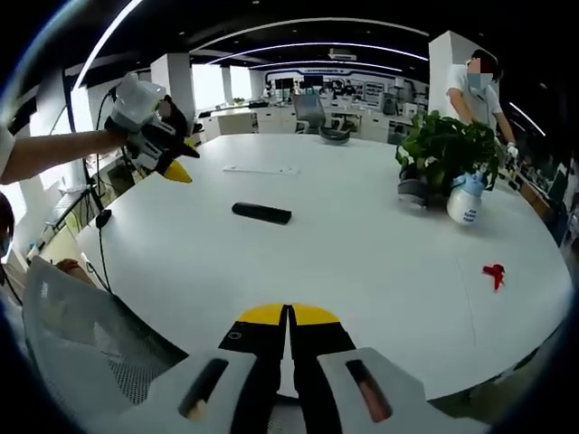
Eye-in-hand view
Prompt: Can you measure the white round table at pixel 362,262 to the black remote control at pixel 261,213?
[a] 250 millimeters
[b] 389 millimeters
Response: a

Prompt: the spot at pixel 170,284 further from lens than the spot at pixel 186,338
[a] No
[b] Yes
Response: b

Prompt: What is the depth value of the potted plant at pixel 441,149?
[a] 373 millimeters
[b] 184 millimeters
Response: a

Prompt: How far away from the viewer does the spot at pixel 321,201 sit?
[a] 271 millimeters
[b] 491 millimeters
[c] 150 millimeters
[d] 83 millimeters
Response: b

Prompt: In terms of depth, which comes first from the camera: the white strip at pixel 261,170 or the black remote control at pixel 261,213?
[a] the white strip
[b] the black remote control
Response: b

